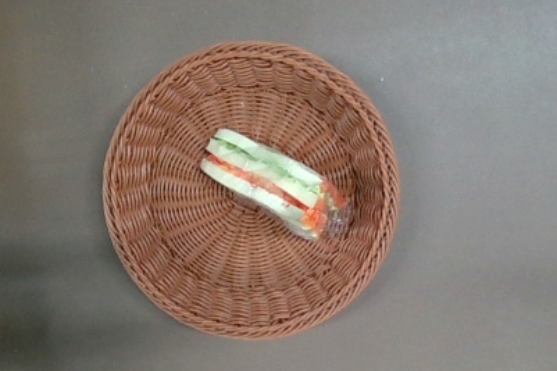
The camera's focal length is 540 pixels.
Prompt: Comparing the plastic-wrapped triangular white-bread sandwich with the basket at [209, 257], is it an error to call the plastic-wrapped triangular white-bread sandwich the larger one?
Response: yes

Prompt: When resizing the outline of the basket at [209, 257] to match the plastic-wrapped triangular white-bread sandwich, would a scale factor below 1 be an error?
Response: no

